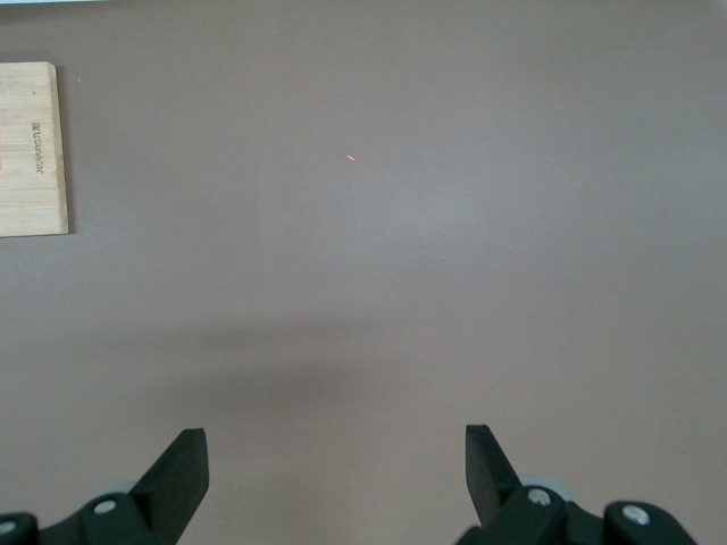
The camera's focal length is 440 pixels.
Locate a cutting board and estimate the distance from the camera (mm).
(32, 148), 621 mm

Range to pixel (392, 77)? Report lengths in mm. Number only.
640

How far are pixel (701, 368) and pixel (419, 416) from each other? Report lengths in mm. Number only.
433

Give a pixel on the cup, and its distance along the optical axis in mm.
no cup in view

